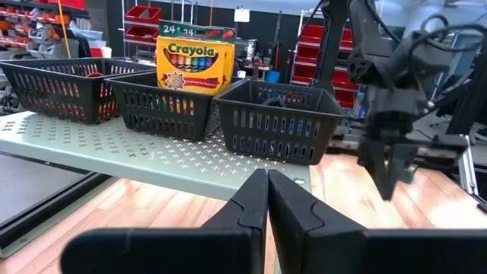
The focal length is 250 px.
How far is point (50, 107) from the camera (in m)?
0.26
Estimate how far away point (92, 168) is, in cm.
19.7
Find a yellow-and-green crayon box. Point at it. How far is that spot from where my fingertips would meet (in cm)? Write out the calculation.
Where the fingertips would meet: pixel (268, 182), depth ≈ 11.0 cm
Yellow-and-green crayon box: pixel (195, 61), depth ≈ 26.5 cm
Forward = object depth - fingertip depth = 26.5 - 11.0 = 15.5 cm
Right of the fingertips ≈ -6.4 cm
Down from the fingertips ≈ -10.4 cm
Total distance = √(forward² + right² + down²) = √(15.5² + (-6.4)² + (-10.4)²) = 19.7 cm
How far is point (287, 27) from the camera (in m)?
3.67
